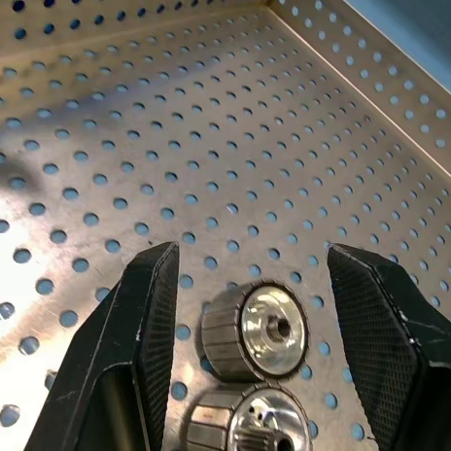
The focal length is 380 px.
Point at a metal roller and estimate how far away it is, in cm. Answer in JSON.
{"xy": [255, 327], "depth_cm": 13.3}
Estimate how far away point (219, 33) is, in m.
0.265
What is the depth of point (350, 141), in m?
0.254
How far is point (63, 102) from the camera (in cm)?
18.8
